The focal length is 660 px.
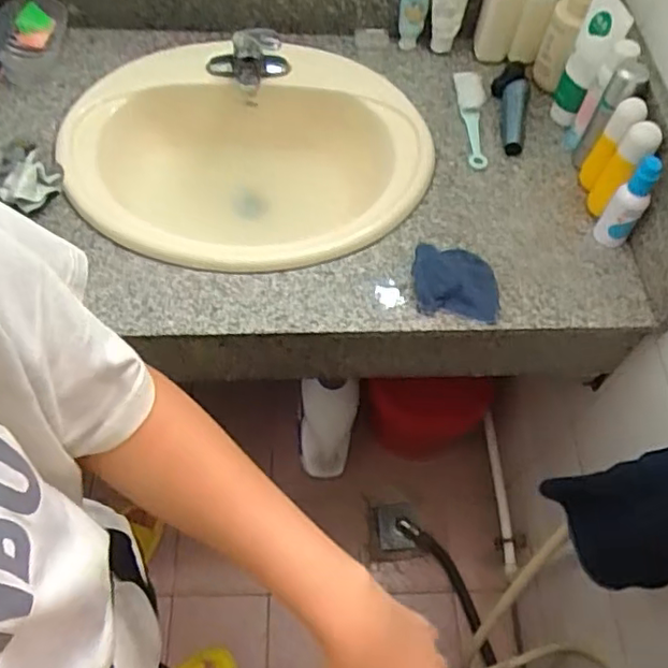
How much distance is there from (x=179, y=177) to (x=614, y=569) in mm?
883

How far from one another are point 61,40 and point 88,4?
7.3 centimetres

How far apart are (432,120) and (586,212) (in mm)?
297

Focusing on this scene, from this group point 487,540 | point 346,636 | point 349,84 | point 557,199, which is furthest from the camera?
point 487,540

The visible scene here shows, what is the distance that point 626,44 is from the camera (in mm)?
899

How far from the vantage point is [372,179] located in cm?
100.9

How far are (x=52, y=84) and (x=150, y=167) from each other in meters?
0.19

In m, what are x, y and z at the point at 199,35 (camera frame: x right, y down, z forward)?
(-0.233, -0.514, 1.137)

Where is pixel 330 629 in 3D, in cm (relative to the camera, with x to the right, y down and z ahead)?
(-0.2, 18.9, 42.0)

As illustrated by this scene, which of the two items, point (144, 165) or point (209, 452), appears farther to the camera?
point (144, 165)

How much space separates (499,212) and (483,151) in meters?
0.12

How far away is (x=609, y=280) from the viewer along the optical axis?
2.988 ft

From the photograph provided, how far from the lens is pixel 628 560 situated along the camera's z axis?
763 mm

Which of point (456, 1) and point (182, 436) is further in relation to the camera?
point (456, 1)

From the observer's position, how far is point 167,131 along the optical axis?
1110 mm

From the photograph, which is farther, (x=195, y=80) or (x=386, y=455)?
(x=386, y=455)

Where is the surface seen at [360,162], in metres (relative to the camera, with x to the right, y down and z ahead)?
(0.042, -0.271, 1.042)

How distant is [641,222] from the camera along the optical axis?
35.69 inches

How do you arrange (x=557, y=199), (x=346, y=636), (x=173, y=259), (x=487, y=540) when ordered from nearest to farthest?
(x=346, y=636) < (x=173, y=259) < (x=557, y=199) < (x=487, y=540)

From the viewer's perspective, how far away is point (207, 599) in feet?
4.72

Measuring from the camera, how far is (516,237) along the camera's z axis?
93.8 centimetres

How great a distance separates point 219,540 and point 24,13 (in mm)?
992

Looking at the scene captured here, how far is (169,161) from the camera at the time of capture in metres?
1.13
